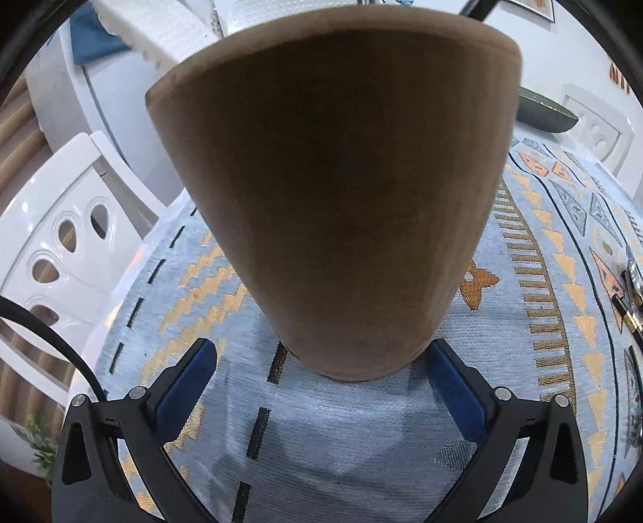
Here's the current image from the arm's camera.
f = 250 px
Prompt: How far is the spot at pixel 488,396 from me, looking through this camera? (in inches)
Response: about 2.8 in

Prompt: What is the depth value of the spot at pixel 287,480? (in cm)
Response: about 9.5 cm

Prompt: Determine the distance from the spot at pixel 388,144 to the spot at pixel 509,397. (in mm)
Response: about 95 mm

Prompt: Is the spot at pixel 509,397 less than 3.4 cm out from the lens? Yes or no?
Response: no

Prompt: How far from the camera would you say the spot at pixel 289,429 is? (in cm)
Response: about 11.4 cm

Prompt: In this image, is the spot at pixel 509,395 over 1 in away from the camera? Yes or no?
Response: yes

